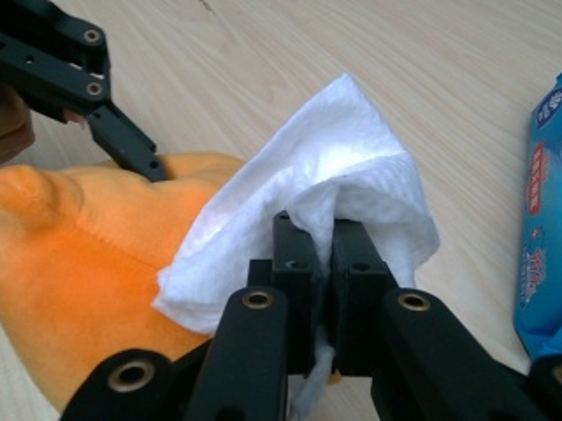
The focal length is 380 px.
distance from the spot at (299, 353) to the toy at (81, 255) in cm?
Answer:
7.2
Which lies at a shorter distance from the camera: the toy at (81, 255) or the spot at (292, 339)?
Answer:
spot at (292, 339)
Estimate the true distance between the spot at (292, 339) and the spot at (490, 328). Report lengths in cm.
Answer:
17.7
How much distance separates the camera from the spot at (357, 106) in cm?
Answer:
9.8
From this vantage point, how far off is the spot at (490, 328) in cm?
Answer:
20.7
